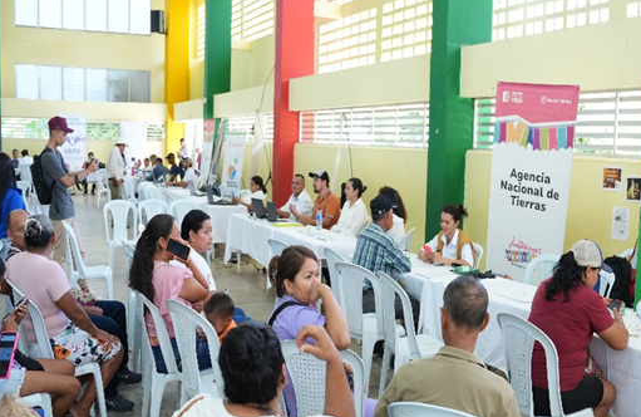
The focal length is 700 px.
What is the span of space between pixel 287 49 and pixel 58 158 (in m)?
5.75

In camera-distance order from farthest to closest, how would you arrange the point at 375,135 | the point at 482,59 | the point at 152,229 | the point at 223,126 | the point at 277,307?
1. the point at 223,126
2. the point at 375,135
3. the point at 482,59
4. the point at 152,229
5. the point at 277,307

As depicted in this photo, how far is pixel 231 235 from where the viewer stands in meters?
8.42

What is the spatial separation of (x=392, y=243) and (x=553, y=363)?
1.89 m

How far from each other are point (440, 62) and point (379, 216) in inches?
110

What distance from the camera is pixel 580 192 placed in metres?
5.91

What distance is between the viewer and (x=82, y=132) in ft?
58.1

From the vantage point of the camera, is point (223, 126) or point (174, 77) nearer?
point (223, 126)

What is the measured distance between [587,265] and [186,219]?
2335 millimetres

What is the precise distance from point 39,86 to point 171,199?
1126 centimetres

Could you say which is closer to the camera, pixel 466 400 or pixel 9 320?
pixel 466 400

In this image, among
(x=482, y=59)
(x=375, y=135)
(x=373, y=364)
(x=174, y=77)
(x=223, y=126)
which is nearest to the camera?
(x=373, y=364)

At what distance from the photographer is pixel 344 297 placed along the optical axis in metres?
4.52

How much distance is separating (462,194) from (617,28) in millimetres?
2527

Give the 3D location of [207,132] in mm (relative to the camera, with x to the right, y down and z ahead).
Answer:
(-2280, -1533, 14491)

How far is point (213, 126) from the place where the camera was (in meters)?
14.6

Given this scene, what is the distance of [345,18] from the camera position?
38.0 ft

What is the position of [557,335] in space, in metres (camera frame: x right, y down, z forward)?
(1.08, 0.58, 3.08)

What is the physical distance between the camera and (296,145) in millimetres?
11836

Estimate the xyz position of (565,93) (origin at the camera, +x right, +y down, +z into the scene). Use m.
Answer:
(1.83, -0.86, 5.13)

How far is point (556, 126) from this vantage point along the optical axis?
5125 millimetres

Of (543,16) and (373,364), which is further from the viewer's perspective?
(543,16)

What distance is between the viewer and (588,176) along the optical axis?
5.82 metres
